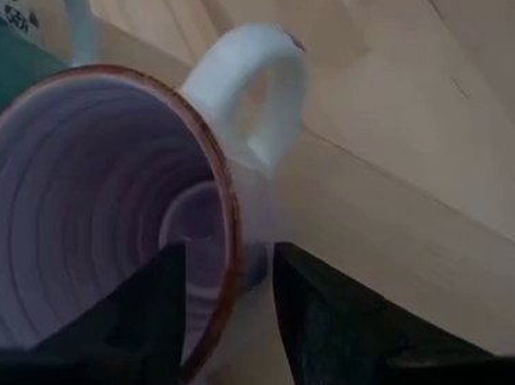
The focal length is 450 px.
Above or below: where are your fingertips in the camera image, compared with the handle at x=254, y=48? below
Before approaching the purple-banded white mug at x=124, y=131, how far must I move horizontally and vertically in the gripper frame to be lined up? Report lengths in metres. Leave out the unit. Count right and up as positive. (-0.031, 0.025)
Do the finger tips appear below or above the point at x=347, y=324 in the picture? above
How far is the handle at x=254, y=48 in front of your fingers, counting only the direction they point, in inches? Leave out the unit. 0.8
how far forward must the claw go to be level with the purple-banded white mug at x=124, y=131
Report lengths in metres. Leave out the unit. 0.034
